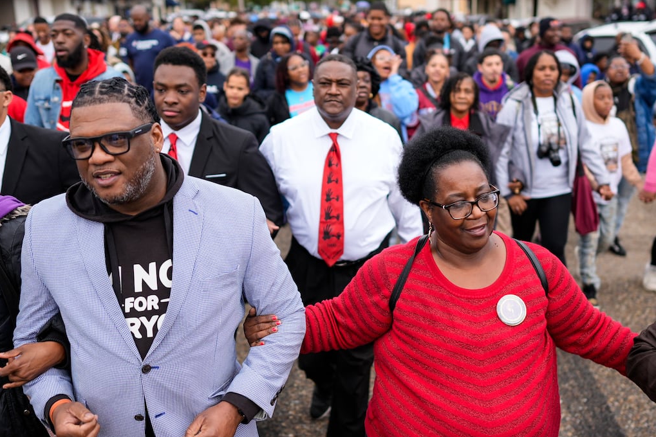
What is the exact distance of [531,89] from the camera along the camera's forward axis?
197 inches

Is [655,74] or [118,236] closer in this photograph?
[118,236]

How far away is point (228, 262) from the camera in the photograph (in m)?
2.08

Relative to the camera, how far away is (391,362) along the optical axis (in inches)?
87.7

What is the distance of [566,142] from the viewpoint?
484 centimetres

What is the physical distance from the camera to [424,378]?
6.89 ft

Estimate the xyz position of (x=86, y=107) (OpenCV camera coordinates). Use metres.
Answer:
(-0.74, -0.34, 2.00)

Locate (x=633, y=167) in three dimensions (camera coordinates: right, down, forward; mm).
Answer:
(2792, -467, 5759)

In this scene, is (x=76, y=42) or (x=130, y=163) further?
(x=76, y=42)

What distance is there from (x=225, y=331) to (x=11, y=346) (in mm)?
747

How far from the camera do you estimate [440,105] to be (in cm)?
531

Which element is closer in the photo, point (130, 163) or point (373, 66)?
point (130, 163)

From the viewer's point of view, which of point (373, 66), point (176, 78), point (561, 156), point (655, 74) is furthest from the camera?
point (655, 74)

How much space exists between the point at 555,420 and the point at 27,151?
2.80 metres

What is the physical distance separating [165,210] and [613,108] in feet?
16.9

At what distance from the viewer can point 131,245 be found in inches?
81.7

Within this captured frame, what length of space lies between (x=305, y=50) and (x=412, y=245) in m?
10.4

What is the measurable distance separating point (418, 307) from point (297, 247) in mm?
1660

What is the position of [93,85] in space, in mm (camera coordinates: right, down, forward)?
(-745, -423, 2084)

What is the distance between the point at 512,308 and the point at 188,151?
7.19 feet

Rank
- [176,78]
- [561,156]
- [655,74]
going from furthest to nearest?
[655,74] → [561,156] → [176,78]

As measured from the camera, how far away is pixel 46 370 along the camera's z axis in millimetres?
2080

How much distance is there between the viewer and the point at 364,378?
3533mm
